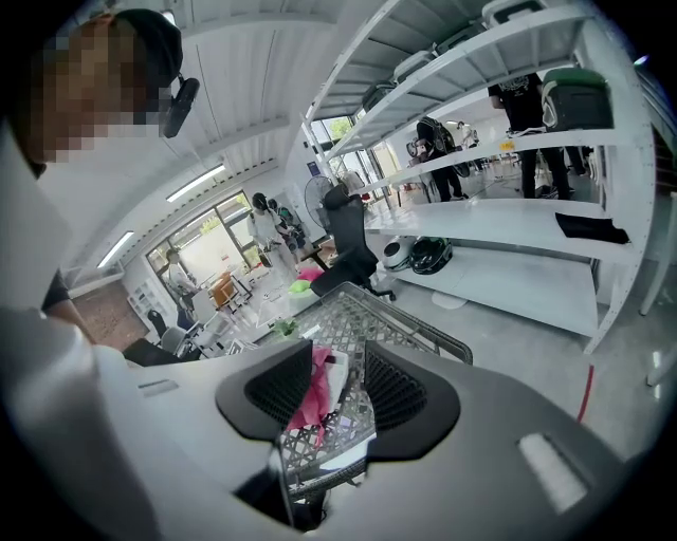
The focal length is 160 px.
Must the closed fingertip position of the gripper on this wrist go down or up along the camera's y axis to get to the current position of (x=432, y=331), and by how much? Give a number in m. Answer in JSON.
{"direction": "down", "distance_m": 0.121}

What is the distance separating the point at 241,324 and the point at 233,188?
3441 mm

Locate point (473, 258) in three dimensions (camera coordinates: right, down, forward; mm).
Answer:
(1125, -44, 1120)

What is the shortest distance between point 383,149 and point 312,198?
3867 mm

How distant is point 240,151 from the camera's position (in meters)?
2.57

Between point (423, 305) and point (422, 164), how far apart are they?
1.05m

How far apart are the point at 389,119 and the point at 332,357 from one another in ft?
4.83

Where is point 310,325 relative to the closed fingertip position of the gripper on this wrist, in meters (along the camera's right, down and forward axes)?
(-0.112, 0.203, 0.518)

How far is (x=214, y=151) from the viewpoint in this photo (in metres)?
1.84

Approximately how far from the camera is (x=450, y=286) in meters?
1.03

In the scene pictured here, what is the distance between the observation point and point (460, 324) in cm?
91.8

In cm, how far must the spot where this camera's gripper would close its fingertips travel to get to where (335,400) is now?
31.5

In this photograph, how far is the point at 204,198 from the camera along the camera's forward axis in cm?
319.0

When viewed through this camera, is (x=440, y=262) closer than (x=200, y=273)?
Yes

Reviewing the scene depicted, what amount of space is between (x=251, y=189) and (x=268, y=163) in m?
0.86

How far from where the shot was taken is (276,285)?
319.0 cm

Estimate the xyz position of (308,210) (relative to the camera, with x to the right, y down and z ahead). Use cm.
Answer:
(-85.0, -143.8, 418.9)

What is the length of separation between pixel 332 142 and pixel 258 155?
2.72 meters

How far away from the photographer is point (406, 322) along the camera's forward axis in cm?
43.3

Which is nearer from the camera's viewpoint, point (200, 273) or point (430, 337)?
point (430, 337)

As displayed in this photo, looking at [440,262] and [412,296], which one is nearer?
[440,262]

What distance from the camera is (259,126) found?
203.3cm

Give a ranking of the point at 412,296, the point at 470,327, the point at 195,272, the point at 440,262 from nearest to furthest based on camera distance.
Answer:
the point at 470,327 → the point at 440,262 → the point at 412,296 → the point at 195,272

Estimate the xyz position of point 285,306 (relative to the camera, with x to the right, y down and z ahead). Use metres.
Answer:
(-0.809, 0.644, 2.261)

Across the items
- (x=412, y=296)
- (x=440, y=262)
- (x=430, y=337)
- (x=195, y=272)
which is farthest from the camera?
(x=195, y=272)

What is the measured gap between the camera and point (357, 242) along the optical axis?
1302 mm

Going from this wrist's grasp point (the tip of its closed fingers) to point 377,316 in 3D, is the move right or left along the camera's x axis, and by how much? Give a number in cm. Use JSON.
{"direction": "right", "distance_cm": 13.3}
